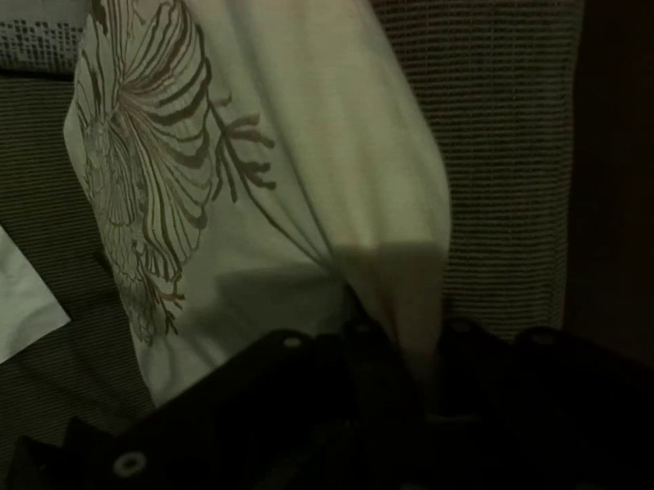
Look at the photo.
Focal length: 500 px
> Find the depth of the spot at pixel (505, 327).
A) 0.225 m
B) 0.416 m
B
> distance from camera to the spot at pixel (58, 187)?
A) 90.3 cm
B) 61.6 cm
B
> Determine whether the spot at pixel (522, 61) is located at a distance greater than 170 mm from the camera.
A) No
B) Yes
B
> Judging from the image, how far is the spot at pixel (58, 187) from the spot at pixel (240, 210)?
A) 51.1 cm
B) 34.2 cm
A
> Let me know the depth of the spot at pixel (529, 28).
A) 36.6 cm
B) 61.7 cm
A
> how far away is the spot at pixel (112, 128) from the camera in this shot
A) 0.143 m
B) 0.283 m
B
